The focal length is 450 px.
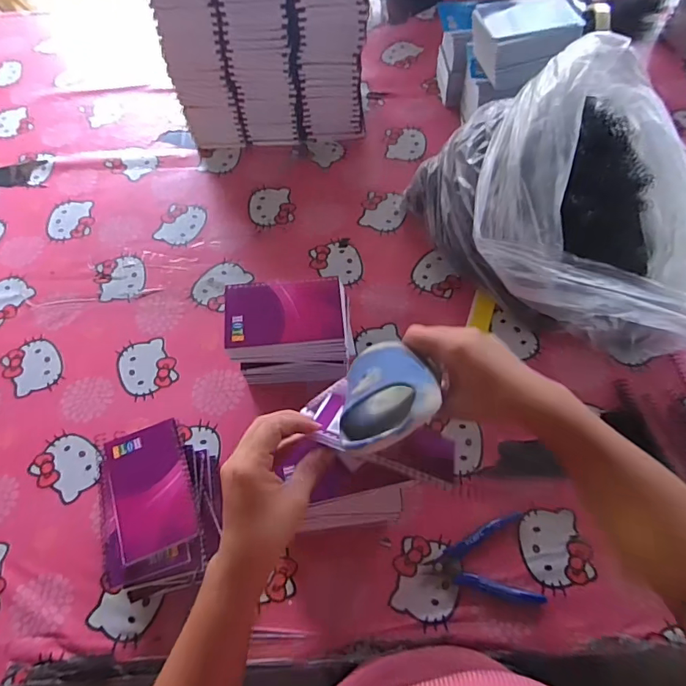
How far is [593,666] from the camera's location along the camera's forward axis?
442 millimetres

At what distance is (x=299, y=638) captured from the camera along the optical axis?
1.529 ft

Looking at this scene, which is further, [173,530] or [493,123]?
[493,123]

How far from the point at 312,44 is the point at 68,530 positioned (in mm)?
703

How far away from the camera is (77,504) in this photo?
531 millimetres

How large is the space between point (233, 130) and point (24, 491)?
1.990 ft

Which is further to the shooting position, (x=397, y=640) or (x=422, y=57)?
(x=422, y=57)

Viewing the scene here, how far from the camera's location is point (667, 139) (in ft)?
1.816

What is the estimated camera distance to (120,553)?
17.86 inches

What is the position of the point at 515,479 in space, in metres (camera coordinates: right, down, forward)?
(0.196, 0.155, 0.516)

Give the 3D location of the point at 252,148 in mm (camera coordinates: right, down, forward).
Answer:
(-156, -337, 785)

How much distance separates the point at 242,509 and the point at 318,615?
0.734ft

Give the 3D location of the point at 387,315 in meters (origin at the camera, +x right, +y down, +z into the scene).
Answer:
(0.062, -0.038, 0.625)

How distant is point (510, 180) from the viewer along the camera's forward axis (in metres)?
0.529

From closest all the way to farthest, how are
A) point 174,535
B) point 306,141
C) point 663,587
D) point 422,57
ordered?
point 663,587 → point 174,535 → point 306,141 → point 422,57

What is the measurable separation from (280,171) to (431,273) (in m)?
0.316

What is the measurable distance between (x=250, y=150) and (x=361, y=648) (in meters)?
0.739

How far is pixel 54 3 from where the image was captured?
1.479m

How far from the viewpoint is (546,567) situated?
1.586 feet

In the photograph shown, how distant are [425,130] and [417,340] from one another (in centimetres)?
55.8

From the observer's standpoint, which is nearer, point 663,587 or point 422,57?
point 663,587

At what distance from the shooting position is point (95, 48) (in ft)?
3.140

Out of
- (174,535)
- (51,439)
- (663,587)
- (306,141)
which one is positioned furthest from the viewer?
(306,141)
